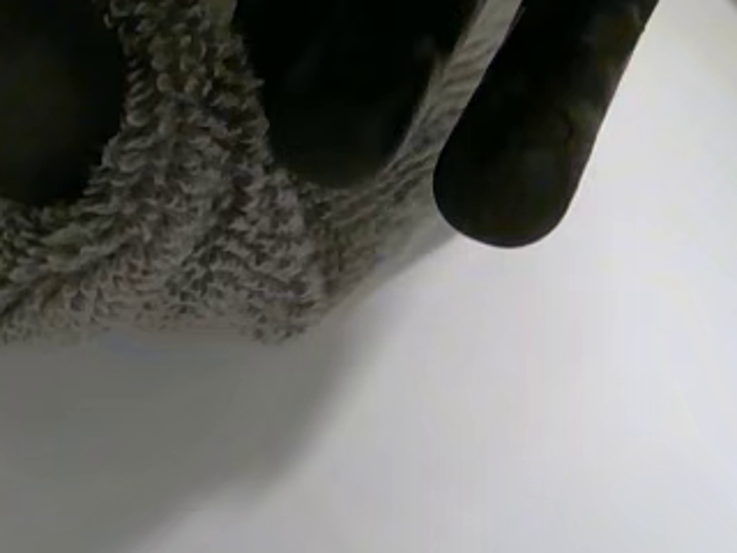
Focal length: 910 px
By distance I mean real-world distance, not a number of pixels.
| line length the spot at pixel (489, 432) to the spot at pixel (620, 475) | 55 millimetres. |
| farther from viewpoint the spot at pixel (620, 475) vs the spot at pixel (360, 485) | The spot at pixel (620, 475). |
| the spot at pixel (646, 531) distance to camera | 323 millimetres. |
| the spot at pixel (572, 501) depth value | 311 millimetres. |
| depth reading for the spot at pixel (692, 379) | 373 millimetres. |
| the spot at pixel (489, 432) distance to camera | 304 millimetres. |
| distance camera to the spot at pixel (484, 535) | 285 millimetres. |
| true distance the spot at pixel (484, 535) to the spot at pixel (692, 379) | 130 millimetres. |
